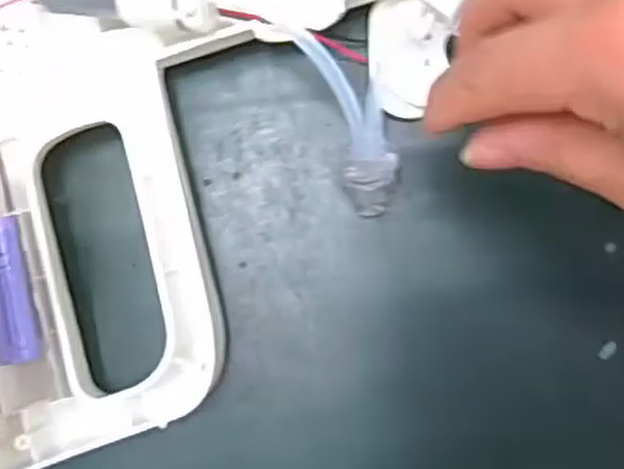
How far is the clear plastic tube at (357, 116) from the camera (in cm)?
27.8
